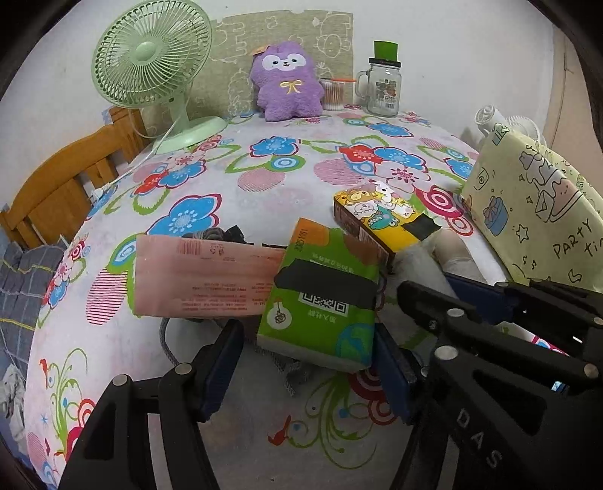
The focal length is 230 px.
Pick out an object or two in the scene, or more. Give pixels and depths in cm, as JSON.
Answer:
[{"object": "pink tissue pack", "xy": [204, 277], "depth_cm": 10.4}, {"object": "green tissue pack", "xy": [320, 302], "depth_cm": 10.4}, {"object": "floral tablecloth", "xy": [226, 189], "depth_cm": 23.3}]

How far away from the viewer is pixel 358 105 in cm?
49.2

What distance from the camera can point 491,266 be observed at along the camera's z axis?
0.487ft

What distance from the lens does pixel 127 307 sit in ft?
0.460

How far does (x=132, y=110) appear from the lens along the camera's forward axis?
13.76 inches

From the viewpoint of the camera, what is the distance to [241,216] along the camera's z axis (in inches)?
7.79

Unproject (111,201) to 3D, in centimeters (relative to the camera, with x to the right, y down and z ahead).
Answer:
(-29.6, -9.5, 25.6)

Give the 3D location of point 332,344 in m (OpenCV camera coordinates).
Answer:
(0.012, 0.034, 0.094)

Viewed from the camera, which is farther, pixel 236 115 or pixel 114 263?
pixel 236 115

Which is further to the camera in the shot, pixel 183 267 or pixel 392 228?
pixel 392 228

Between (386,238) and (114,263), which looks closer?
(386,238)

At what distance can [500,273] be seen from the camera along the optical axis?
0.468 ft

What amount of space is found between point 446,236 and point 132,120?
2.170 feet

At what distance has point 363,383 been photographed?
10.7 cm

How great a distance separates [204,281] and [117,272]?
0.139 m

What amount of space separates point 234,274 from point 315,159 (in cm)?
20.9

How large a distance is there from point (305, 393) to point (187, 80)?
1.479 feet

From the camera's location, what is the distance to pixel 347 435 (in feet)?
0.293
